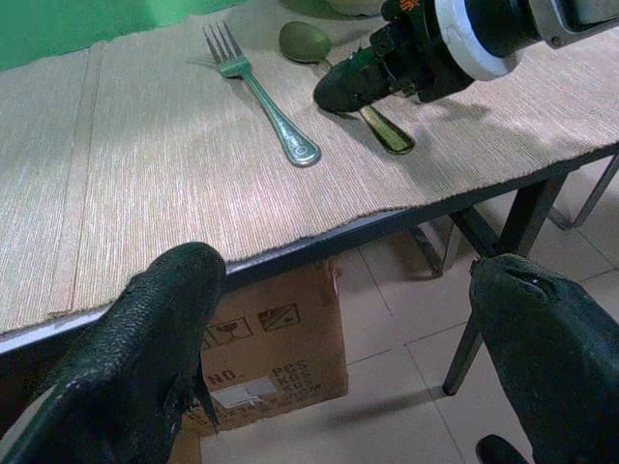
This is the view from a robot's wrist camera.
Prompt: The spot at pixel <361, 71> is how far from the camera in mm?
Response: ~224 millimeters

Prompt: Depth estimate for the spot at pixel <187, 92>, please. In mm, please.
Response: ~305 millimeters

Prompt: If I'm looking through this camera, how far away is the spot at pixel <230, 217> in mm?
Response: ~219 millimeters

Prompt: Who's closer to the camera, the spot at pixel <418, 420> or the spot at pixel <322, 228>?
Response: the spot at pixel <322, 228>

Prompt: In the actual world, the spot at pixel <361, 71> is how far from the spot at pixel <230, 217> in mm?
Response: ~113 millimeters

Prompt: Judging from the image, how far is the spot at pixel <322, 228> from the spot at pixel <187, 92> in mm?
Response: ~180 millimeters

